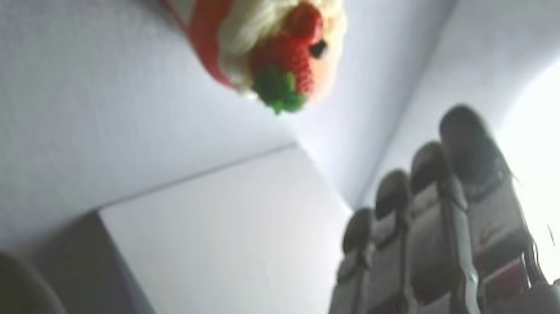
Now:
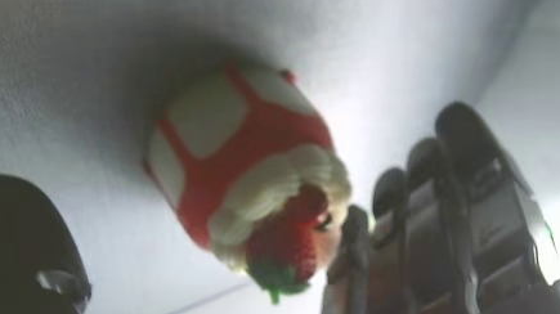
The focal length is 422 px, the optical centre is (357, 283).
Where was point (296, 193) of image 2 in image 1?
[295, 4]
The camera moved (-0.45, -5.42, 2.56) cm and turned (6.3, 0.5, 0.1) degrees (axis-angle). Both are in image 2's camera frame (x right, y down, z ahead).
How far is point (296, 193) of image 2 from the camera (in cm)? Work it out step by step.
Same point in image 1: (295, 4)
Lens distortion: small
With the camera's turn undone = (295, 4) rotated by (-6.3, -0.5, -0.1) degrees = (295, 66)
Disparity in y = 66 - 193 = -127 px
Pixels from centre = 66 - 283 = -217 px
Depth = (focal length * move down - pixels from centre * move ahead) / disparity = (422 * (-5.42) - (-217) * 2.56) / (-127) = (-2287.24 - (-555.52)) / (-127) = -1731.72 / (-127) = 13.6 cm
